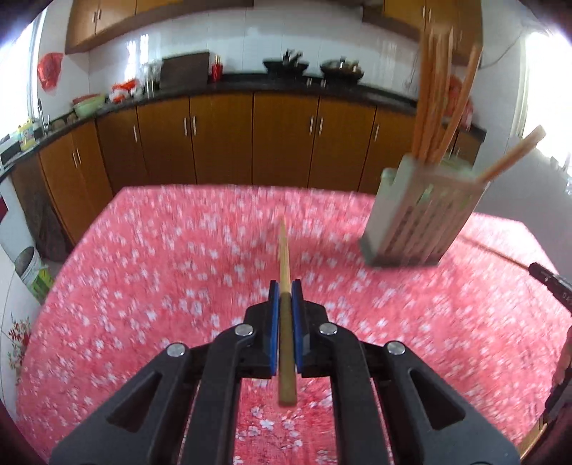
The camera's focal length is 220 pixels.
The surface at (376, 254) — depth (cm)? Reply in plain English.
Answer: Looking through the camera, the surface at (376, 254) is about 24.8 cm away.
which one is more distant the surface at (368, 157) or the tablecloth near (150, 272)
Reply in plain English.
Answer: Of the surface at (368, 157) and the tablecloth near (150, 272), the one sitting further away is the surface at (368, 157).
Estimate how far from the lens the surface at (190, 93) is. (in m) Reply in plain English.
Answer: The depth of the surface at (190, 93) is 0.997 m.
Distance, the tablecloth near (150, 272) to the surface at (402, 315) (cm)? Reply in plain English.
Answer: A string stretched from the tablecloth near (150, 272) to the surface at (402, 315) would measure 29.4 cm.
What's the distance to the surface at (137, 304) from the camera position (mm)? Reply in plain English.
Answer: The distance between the lens and the surface at (137, 304) is 189 mm.
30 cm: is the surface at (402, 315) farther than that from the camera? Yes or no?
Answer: No
